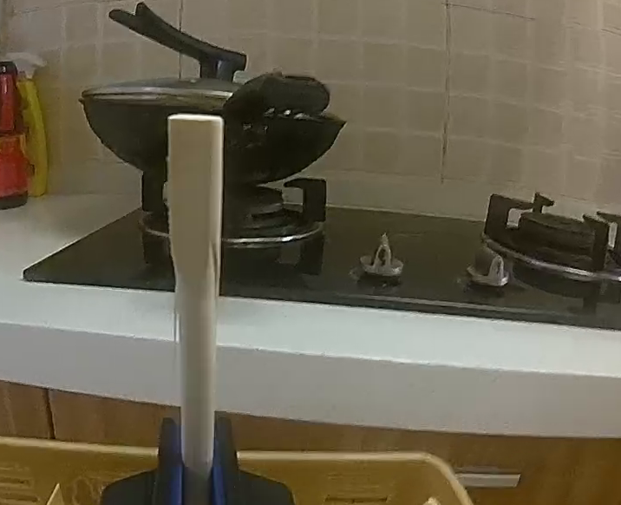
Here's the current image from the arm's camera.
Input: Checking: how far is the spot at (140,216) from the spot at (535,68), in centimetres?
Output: It's about 69.7cm.
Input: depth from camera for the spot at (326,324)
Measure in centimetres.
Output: Around 37.5cm.
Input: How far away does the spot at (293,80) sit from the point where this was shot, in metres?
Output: 0.303m or so.
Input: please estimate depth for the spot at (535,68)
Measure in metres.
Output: About 0.836m.
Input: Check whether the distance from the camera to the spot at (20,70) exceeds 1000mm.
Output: No.
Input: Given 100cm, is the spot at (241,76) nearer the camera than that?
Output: Yes.
